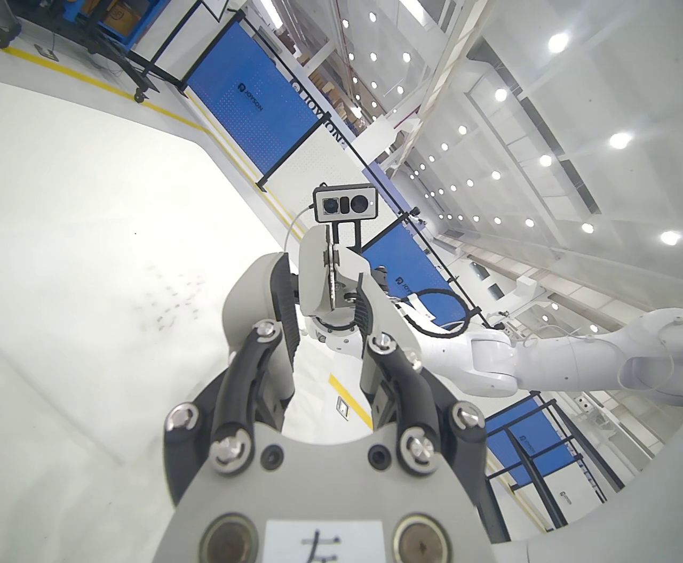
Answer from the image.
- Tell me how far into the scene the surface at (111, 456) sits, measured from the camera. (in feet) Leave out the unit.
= 0.6
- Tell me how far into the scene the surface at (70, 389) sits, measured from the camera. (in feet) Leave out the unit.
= 0.6
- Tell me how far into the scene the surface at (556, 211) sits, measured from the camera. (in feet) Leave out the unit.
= 15.5
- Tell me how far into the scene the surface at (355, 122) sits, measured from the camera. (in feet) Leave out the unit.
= 21.3
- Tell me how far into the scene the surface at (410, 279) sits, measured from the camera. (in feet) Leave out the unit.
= 10.6
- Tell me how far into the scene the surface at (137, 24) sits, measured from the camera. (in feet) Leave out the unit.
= 6.8
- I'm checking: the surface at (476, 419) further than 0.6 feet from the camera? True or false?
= false
